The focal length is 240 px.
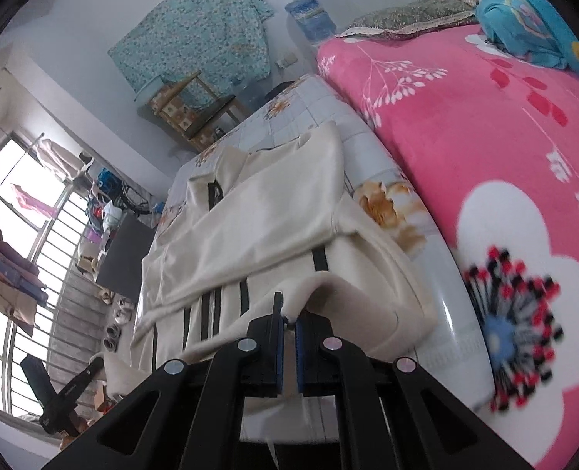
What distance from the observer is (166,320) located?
344 mm

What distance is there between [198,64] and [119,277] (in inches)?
68.62

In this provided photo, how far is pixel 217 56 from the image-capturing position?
4.706 feet

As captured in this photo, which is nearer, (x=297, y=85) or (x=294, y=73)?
(x=297, y=85)

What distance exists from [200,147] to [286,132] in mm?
1526

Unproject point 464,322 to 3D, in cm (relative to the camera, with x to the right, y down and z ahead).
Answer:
(13.7, 6.7, 13.8)

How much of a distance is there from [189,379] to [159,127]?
2238 millimetres

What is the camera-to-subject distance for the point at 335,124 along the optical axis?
36.2 centimetres

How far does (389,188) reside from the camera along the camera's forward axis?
9.43 inches

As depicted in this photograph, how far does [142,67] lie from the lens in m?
1.330

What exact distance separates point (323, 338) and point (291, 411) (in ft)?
0.552

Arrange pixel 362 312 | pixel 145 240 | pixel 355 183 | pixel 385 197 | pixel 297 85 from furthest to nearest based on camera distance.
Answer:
pixel 145 240 > pixel 297 85 > pixel 355 183 > pixel 385 197 > pixel 362 312

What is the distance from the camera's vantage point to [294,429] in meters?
0.174

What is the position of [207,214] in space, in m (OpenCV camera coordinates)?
(-0.147, -0.038, 0.408)

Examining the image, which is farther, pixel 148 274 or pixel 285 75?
pixel 285 75

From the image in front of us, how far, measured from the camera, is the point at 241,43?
1.374m

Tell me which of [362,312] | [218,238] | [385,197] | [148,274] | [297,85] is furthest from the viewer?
[297,85]

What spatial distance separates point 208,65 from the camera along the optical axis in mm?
1480

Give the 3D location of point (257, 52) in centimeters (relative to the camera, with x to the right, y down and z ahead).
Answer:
(-24.6, -144.5, 145.0)

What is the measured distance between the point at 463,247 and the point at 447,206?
0.044 m

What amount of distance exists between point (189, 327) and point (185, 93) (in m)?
2.012

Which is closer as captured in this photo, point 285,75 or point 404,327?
point 404,327

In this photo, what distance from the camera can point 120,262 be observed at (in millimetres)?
1313
